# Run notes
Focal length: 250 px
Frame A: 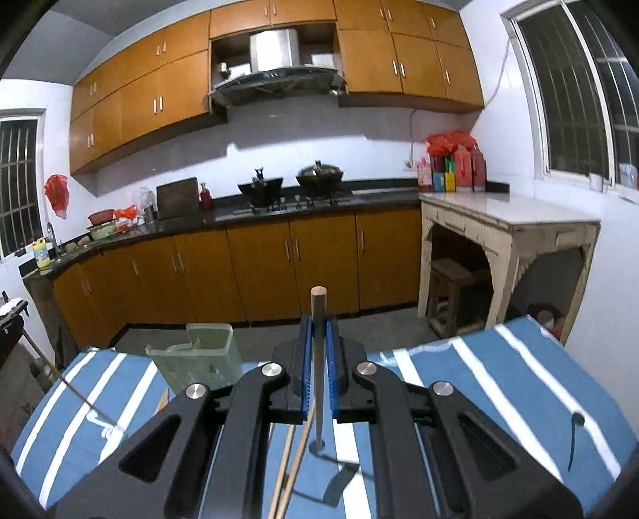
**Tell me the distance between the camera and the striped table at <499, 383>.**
1.0 feet.

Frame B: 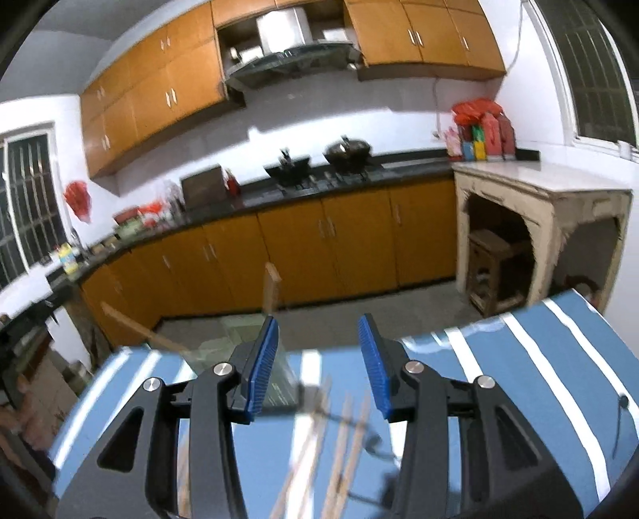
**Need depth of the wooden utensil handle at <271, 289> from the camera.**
5.2 feet.

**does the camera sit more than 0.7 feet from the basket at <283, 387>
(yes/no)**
Yes.

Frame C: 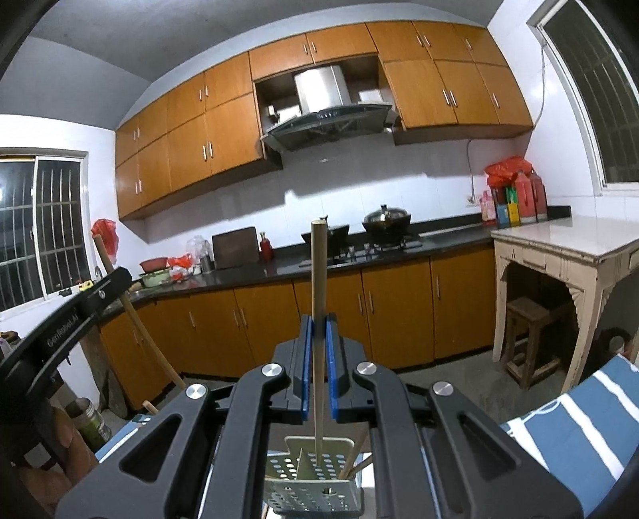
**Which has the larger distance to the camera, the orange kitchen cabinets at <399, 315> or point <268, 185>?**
Point <268, 185>.

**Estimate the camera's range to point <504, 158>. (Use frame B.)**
4.2 feet.

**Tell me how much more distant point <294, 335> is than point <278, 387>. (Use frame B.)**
3.7 feet.

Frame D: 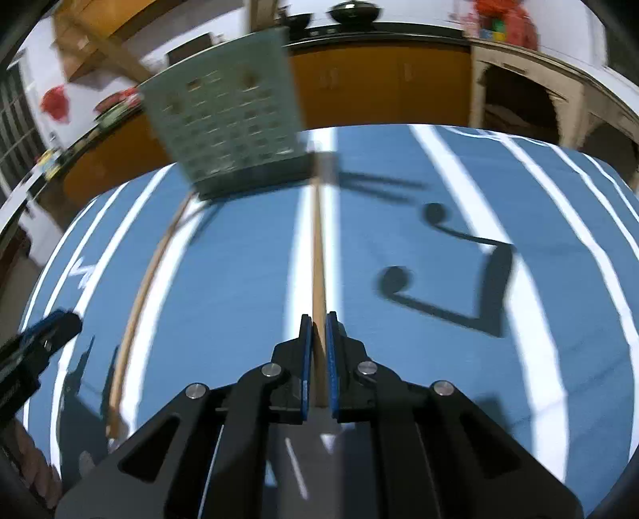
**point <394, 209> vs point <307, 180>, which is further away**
Point <307, 180>.

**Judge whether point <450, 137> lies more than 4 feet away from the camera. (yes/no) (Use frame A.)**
Yes.

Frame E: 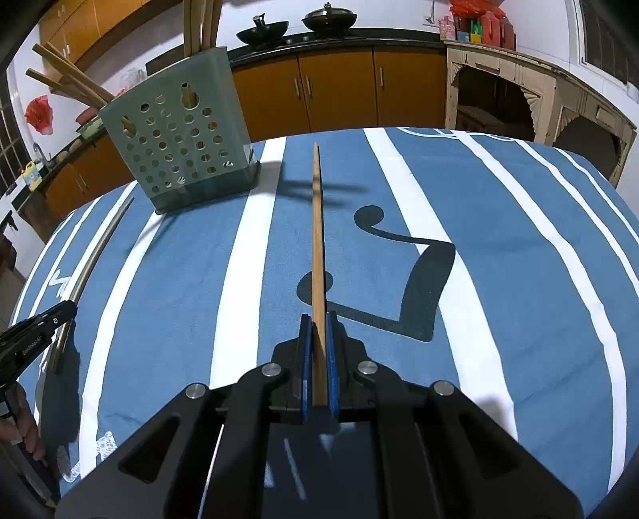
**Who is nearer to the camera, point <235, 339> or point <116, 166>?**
Point <235, 339>.

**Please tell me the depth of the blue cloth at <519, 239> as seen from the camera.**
0.5 feet.

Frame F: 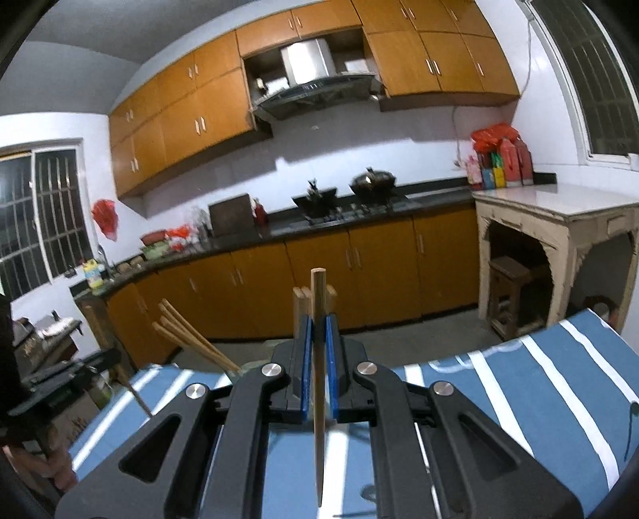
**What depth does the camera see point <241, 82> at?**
4.4 feet.

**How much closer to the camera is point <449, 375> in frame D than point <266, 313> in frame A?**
4.9 feet.

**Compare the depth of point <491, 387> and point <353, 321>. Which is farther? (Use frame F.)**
Point <353, 321>.

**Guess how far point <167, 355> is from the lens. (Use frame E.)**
0.4 feet.

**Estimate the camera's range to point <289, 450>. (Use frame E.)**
0.3 feet.

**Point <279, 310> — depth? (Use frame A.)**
5.2 feet.

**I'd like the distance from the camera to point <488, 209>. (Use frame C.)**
5.0 feet.

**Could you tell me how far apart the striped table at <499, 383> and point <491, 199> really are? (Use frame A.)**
3.5 feet.

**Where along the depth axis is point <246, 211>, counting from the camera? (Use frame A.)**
4.9 feet.

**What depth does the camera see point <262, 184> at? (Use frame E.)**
0.8 feet.

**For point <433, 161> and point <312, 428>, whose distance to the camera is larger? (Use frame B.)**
Point <433, 161>.

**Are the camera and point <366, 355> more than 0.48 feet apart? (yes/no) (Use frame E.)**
No.

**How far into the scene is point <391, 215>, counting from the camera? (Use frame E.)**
0.6 feet.

